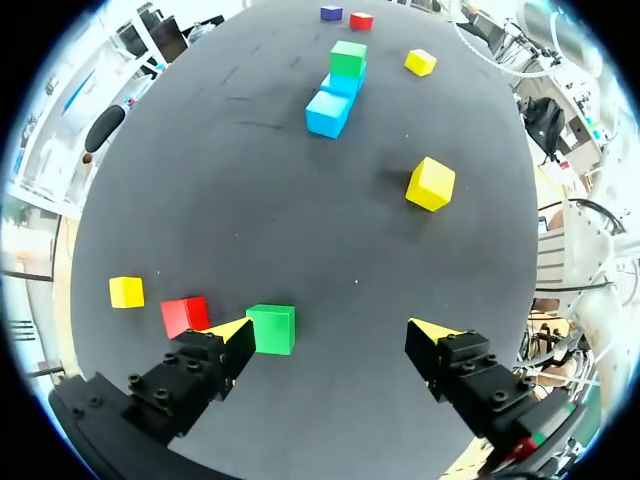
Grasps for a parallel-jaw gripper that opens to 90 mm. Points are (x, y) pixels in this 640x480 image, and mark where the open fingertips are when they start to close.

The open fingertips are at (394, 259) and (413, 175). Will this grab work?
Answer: No

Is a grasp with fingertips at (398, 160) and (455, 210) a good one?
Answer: Yes

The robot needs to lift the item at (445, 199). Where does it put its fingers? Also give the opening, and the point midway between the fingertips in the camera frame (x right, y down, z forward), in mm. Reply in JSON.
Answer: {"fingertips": [[398, 179], [449, 203]], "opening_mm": 53, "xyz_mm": [83, -46, 167]}

